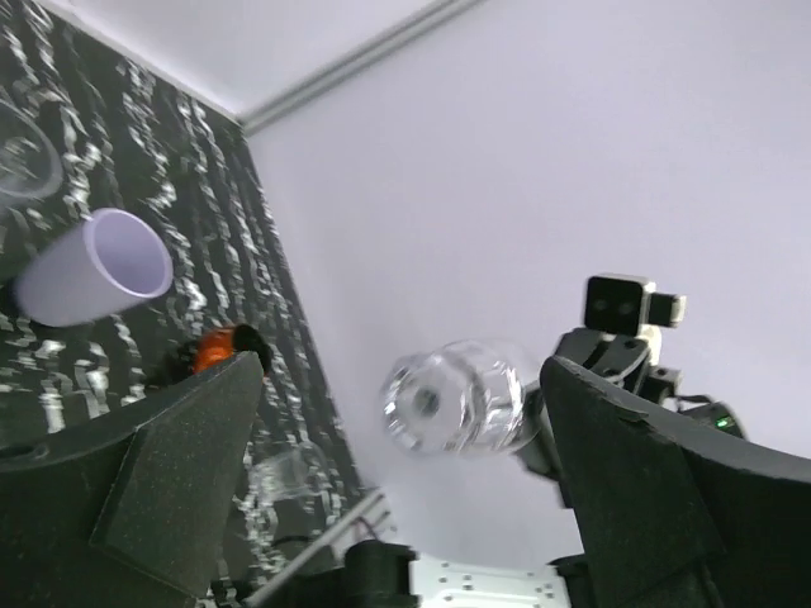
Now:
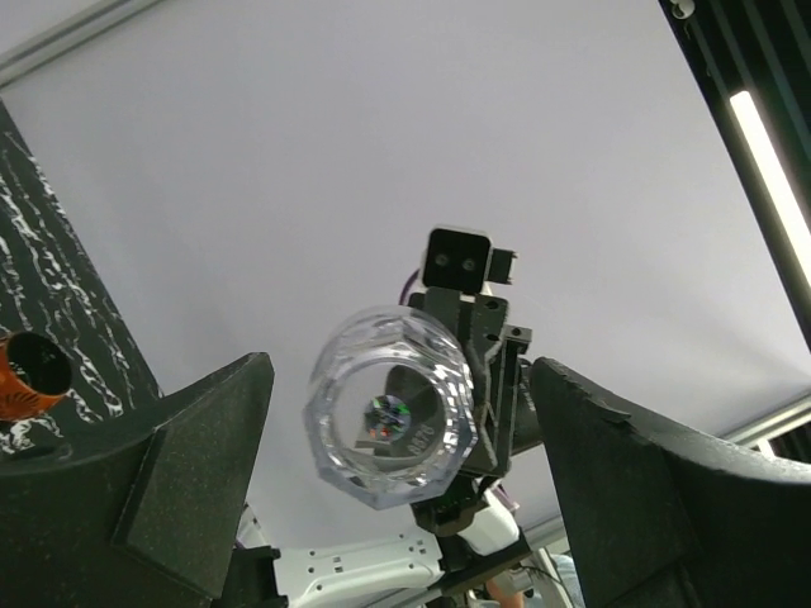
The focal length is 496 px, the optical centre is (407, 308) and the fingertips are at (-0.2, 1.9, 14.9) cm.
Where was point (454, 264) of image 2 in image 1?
[611, 308]
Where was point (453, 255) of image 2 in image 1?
[610, 300]
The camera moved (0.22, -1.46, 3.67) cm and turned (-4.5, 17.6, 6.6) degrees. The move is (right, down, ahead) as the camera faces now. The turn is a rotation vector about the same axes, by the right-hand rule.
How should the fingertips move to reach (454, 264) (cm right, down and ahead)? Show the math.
Match in image 1: (611, 308)
Lens distortion: small
Corrected for the turn = (611, 308) rotated by (4.5, -17.6, -6.6) degrees = (446, 257)
Parallax in x = 446 - 454 = -8 px, too small to triangulate
Depth by eye ≈ 32.6 cm
Right of the camera = (x - centre x) · depth / focal length = (454 - 407) · 32.6 / 496 = 3.1 cm
Down from the camera = (y - centre y) · depth / focal length = (264 - 308) · 32.6 / 496 = -2.9 cm
From the fingertips = (right, down, depth) - fingertips = (3.1, -2.9, 32.6) - (-0.2, 1.9, 14.9) = (3.3, -4.8, 17.7) cm
Would closing now pinch that exact spot? no
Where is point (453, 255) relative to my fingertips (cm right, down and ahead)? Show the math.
Match in image 1: (610, 300)
Lens distortion: small
Corrected for the turn = (610, 300) rotated by (4.5, -17.6, -6.6) degrees = (444, 249)
Parallax in x = 444 - 453 = -9 px, too small to triangulate
Depth by eye ≈ 32.5 cm
Right of the camera = (x - centre x) · depth / focal length = (453 - 407) · 32.5 / 496 = 3.0 cm
Down from the camera = (y - centre y) · depth / focal length = (255 - 308) · 32.5 / 496 = -3.5 cm
From the fingertips = (right, down, depth) - fingertips = (3.0, -3.5, 32.5) - (-0.2, 1.9, 14.9) = (3.2, -5.4, 17.6) cm
Would closing now pinch that exact spot? no
